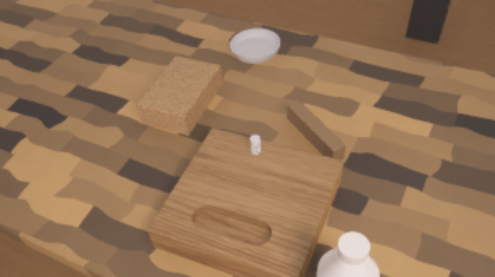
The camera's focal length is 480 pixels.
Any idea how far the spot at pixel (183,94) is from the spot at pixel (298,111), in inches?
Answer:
7.9 inches.
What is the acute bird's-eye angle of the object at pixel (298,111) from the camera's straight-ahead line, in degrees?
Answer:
27 deg.
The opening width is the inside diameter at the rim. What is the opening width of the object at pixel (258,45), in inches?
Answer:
3.8 inches.
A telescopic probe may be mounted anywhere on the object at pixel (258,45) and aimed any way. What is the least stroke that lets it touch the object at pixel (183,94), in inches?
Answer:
2.8 inches.
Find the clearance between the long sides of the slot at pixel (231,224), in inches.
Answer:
1.6 inches.
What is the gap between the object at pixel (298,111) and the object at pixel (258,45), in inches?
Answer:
6.2 inches.
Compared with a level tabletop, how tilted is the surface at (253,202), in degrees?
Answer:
0 deg.
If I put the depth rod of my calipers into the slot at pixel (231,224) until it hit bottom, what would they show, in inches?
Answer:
0.6 inches.
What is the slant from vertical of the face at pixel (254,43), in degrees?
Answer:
88 deg.
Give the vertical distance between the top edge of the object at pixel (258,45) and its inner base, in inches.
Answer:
0.6 inches.
